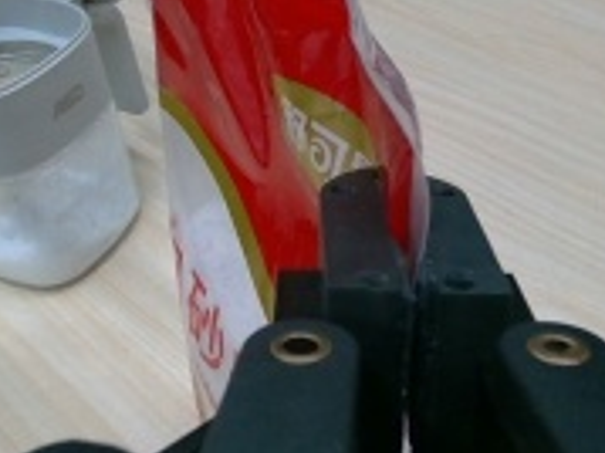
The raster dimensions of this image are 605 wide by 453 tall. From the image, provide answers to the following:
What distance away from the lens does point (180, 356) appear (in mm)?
300

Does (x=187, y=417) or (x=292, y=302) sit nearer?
(x=292, y=302)

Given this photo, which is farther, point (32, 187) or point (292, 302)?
point (32, 187)

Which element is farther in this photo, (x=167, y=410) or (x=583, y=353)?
(x=167, y=410)

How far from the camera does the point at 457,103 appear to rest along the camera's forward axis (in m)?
0.41

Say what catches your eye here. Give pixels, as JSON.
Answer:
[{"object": "pouch", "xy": [268, 35]}]

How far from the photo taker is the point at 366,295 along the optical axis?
7.8 cm

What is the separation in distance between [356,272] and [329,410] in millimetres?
21

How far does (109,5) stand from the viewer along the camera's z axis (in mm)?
312

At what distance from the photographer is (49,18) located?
1.002ft

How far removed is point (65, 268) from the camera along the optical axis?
1.049 feet

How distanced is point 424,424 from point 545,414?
0.02 m

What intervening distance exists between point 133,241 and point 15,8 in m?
0.11

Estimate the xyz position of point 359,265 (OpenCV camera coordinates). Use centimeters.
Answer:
(0.6, 0.4, 8.2)

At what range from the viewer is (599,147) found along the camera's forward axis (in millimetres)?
376

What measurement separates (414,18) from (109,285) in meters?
0.27

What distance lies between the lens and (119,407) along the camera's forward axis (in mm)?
285

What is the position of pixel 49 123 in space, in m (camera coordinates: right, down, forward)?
(-0.095, -0.039, 0.276)
